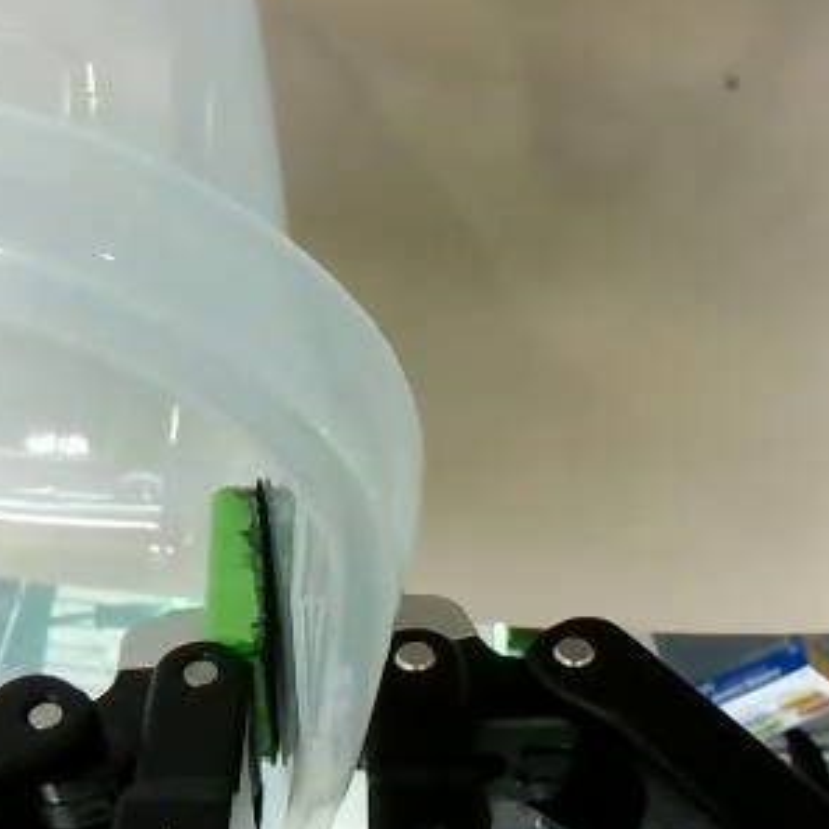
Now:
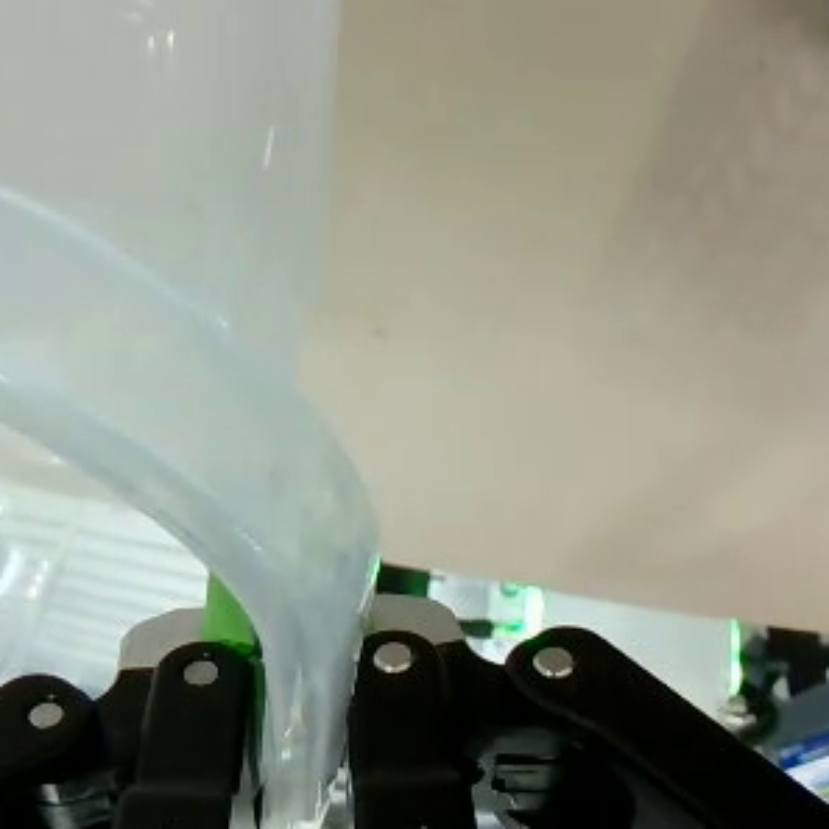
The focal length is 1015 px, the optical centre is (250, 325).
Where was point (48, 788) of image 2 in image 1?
on the gripper
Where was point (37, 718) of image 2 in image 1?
on the gripper
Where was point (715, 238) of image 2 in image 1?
out of view
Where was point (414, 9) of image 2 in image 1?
out of view
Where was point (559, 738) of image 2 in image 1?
on the gripper
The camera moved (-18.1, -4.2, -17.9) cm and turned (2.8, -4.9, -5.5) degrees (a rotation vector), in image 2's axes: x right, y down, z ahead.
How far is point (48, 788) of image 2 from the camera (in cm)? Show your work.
Match in image 1: it moves with the camera, so can't triangulate
Depth ≈ 9.8 cm
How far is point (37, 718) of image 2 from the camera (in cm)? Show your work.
Match in image 1: it moves with the camera, so can't triangulate
Depth ≈ 10.5 cm
